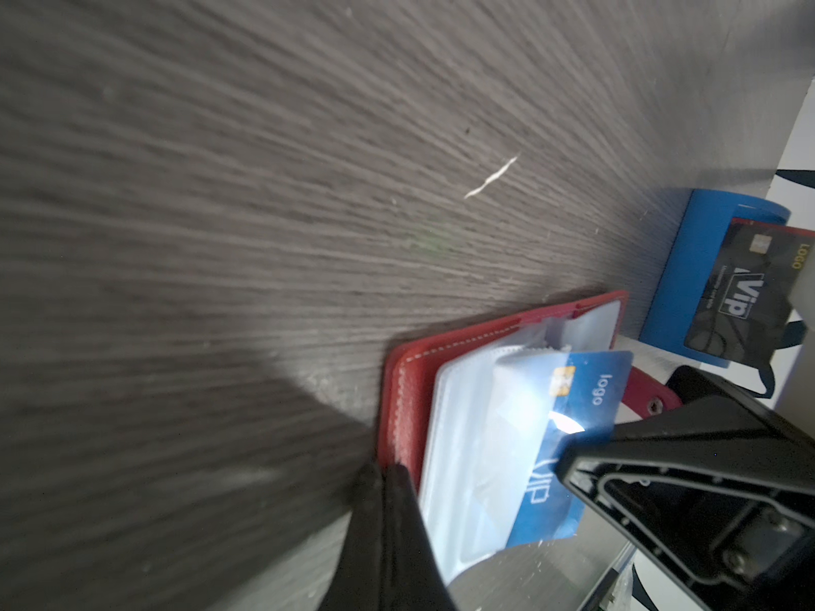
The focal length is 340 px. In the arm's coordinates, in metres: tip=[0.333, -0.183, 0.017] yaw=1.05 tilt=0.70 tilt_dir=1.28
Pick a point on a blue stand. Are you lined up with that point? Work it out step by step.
Blue stand: at (686, 274)
Where the gripper would land if lowered vertically: (372, 489)
Gap right in the picture ≈ 0.252 m
Gap up in the picture ≈ 0.019 m
Picture right, in the arm's axes = (cos(yaw), sin(yaw)) = (cos(1.05), sin(1.05)) = (0.498, 0.867)
Picture up, in the arm's axes = (-sin(yaw), cos(yaw)) = (-0.867, 0.498)
Move = gap right × picture right + gap up × picture up = 0.252 × (0.498, 0.867) + 0.019 × (-0.867, 0.498) = (0.109, 0.228) m
New position = tip + move = (0.333, -0.183) + (0.109, 0.228) = (0.442, 0.045) m
Distance to move = √(0.109² + 0.228²) = 0.253 m
Lined up (within 0.02 m)? 0.253 ≥ 0.02, so no
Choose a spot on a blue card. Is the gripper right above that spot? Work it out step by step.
Blue card: at (584, 369)
Where the gripper would land if lowered vertically: (372, 489)
Gap right in the picture ≈ 0.071 m
Gap up in the picture ≈ 0.020 m
Picture right, in the arm's axes = (cos(yaw), sin(yaw)) = (cos(1.05), sin(1.05)) = (0.498, 0.867)
Picture up, in the arm's axes = (-sin(yaw), cos(yaw)) = (-0.867, 0.498)
Move = gap right × picture right + gap up × picture up = 0.071 × (0.498, 0.867) + 0.020 × (-0.867, 0.498) = (0.018, 0.072) m
New position = tip + move = (0.333, -0.183) + (0.018, 0.072) = (0.351, -0.111) m
Distance to move = √(0.018² + 0.072²) = 0.074 m
Lined up (within 0.02 m)? 0.074 ≥ 0.02, so no
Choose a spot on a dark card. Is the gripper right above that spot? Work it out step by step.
Dark card: at (737, 296)
Where the gripper would land if lowered vertically: (372, 489)
Gap right in the picture ≈ 0.266 m
Gap up in the picture ≈ 0.009 m
Picture right, in the arm's axes = (cos(yaw), sin(yaw)) = (cos(1.05), sin(1.05)) = (0.498, 0.867)
Picture up, in the arm's axes = (-sin(yaw), cos(yaw)) = (-0.867, 0.498)
Move = gap right × picture right + gap up × picture up = 0.266 × (0.498, 0.867) + 0.009 × (-0.867, 0.498) = (0.125, 0.235) m
New position = tip + move = (0.333, -0.183) + (0.125, 0.235) = (0.458, 0.052) m
Distance to move = √(0.125² + 0.235²) = 0.266 m
Lined up (within 0.02 m)? 0.266 ≥ 0.02, so no
